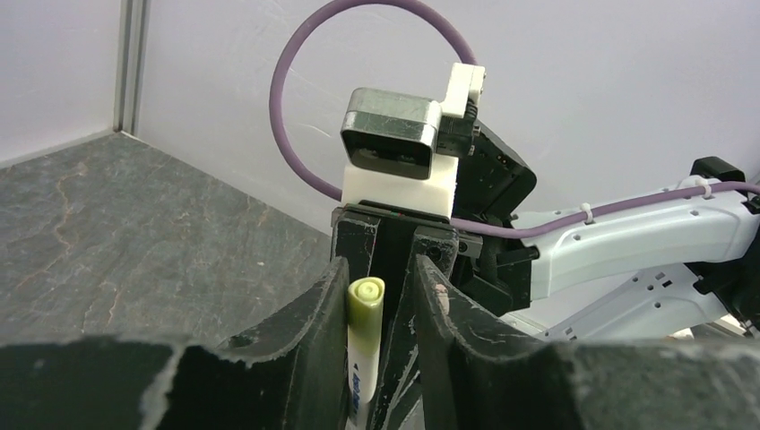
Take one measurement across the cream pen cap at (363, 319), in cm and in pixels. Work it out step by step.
Physical size ≈ 2.8 cm
Edges: (361, 352), (367, 277)
Size in the image = √((367 − 361)² + (352 − 277)²) = 75 px
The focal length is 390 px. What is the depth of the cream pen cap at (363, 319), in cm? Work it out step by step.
Depth = focal length × physical size / size in the image = 390 × 2.8 / 75 = 14.6 cm
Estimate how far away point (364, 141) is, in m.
0.175
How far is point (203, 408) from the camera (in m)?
0.036
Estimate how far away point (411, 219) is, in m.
0.195
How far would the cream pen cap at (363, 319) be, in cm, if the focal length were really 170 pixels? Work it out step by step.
Depth = focal length × physical size / size in the image = 170 × 2.8 / 75 = 6.3 cm
